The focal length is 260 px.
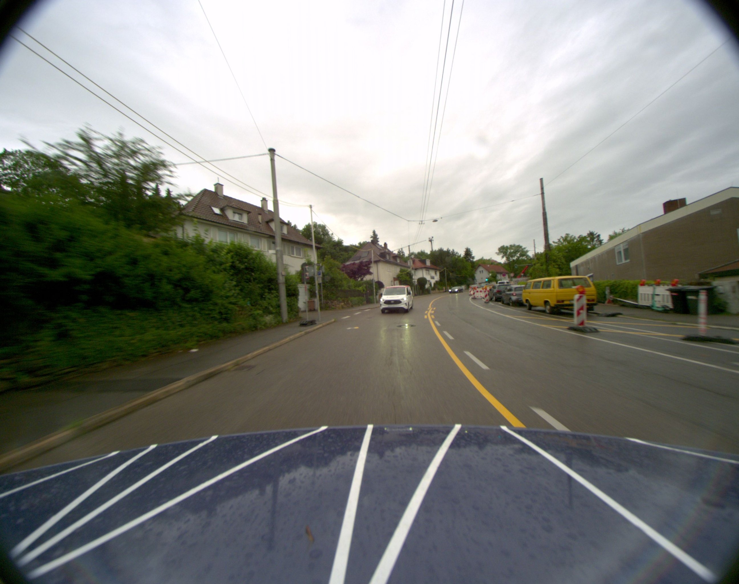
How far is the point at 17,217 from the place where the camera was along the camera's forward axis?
16.6ft

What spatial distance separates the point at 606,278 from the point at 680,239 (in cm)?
1031

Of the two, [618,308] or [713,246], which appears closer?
[618,308]

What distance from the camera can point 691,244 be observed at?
2223cm

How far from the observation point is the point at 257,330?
1128 centimetres

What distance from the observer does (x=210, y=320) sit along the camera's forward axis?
8.99 m

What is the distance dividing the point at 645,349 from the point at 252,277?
1512cm

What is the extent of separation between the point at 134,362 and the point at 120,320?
1.14 meters

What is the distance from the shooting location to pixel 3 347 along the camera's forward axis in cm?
461

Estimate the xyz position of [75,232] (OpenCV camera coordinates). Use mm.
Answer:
(-6114, -1289, 5380)

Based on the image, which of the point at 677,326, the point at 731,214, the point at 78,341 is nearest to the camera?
the point at 78,341

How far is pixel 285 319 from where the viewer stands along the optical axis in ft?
44.3

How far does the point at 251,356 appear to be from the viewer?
687cm

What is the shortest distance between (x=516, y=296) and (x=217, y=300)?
61.4 ft

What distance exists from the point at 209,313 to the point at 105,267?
347cm

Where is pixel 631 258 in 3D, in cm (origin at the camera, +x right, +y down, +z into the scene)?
(2593, -360, 2587)

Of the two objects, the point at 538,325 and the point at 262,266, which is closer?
the point at 538,325

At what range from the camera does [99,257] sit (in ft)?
18.8

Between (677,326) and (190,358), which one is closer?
(190,358)

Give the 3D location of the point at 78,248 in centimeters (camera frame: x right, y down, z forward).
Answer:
(-597, -94, 530)

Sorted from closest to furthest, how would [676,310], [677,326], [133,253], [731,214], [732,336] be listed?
[133,253], [732,336], [677,326], [676,310], [731,214]

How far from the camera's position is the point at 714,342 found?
283 inches

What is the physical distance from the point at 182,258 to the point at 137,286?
197cm
